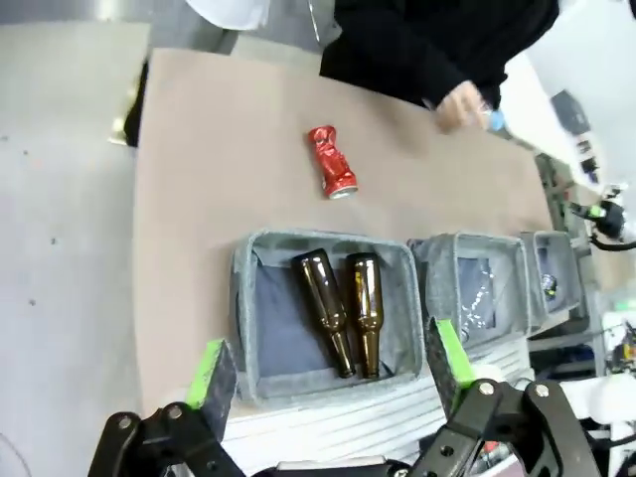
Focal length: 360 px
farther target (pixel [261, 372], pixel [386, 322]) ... Pixel [386, 322].
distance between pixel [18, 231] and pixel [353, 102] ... 97 centimeters.
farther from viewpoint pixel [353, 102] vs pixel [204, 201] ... Pixel [353, 102].
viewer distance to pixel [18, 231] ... 78 centimeters.
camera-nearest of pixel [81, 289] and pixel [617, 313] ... Pixel [81, 289].
